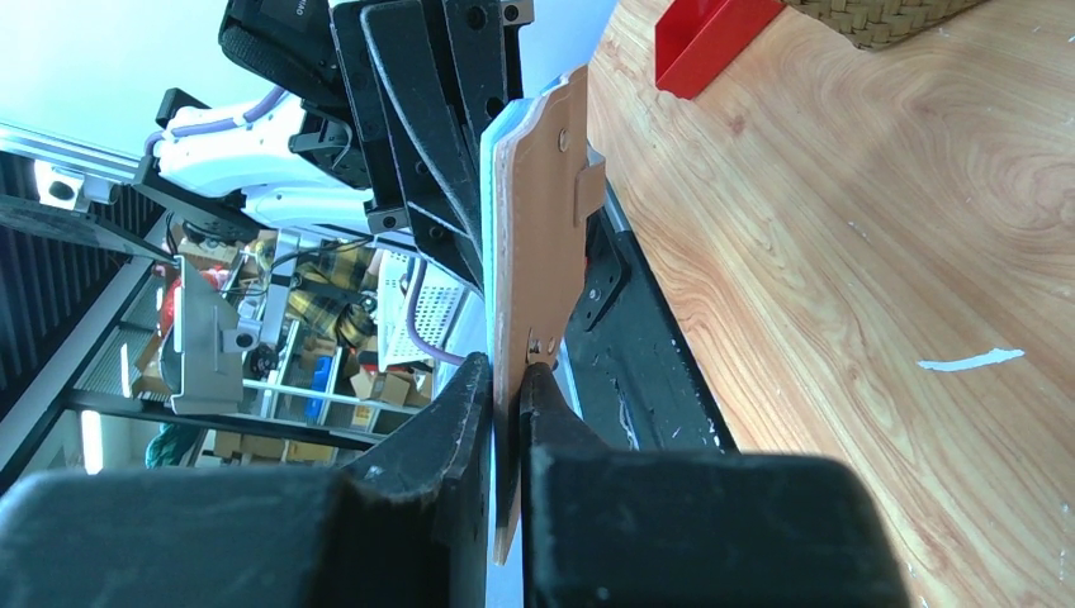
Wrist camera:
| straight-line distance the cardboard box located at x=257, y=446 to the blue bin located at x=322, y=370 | 73.5 cm |
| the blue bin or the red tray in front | The red tray |
